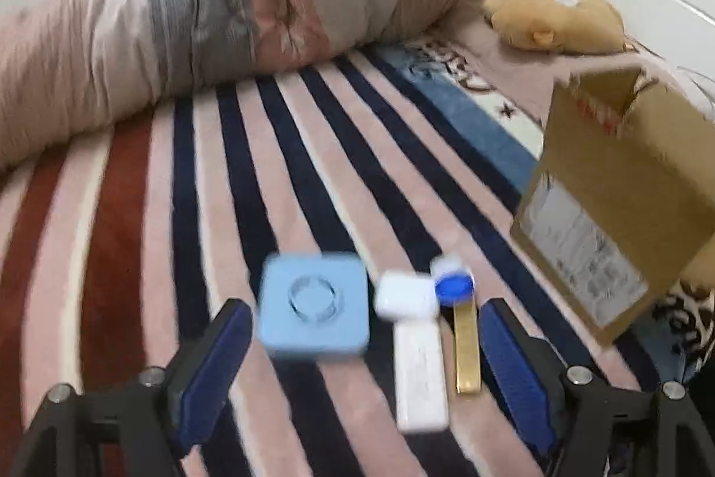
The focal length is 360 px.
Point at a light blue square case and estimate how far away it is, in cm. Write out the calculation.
Location: (313, 297)
Endpoints: (259, 306), (368, 304)
Apparent span = sqrt((368 - 259)**2 + (306 - 304)**2) = 109 px
True span ~ 8.1 cm
Distance = focal length * true span / apparent span = 360 * 8.1 / 109 = 26.8 cm
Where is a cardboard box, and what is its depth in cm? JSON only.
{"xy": [637, 199], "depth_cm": 18.8}
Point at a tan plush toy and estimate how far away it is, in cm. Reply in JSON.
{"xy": [538, 13], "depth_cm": 46.6}
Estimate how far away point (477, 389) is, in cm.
22.5
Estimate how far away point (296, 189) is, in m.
0.38
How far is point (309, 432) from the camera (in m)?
0.21
